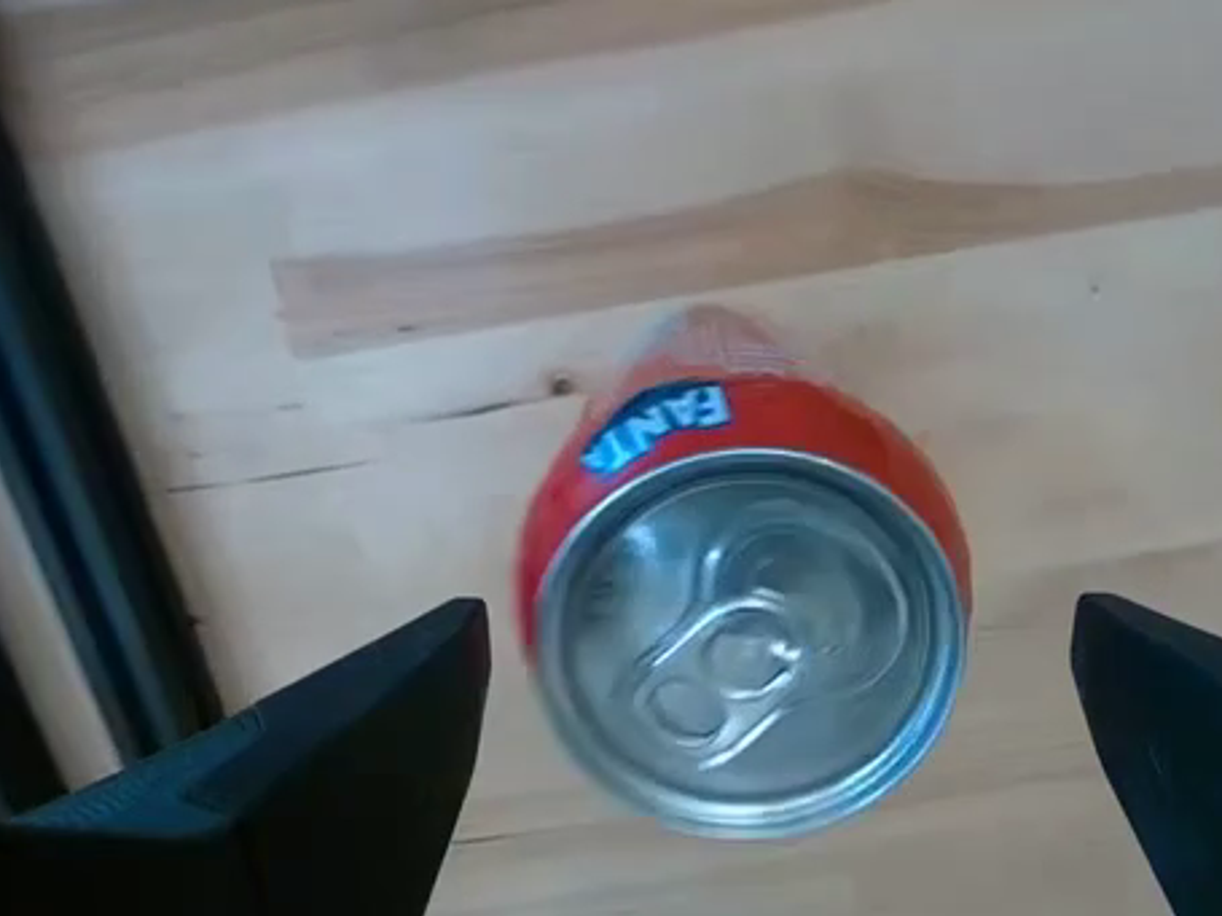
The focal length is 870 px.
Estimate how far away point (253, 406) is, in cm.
22.3
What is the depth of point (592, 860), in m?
0.266
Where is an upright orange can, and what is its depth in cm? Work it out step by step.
Position in the image: (745, 619)
Endpoints: (604, 786), (879, 415)
Size in pixels = √((879 - 604)² + (786 - 415)²) = 462 px
Physical size ≈ 6.0 cm
Depth = focal length · physical size / size in pixels = 870 · 6.0 / 462 = 11.3 cm
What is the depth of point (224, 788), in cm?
6.2
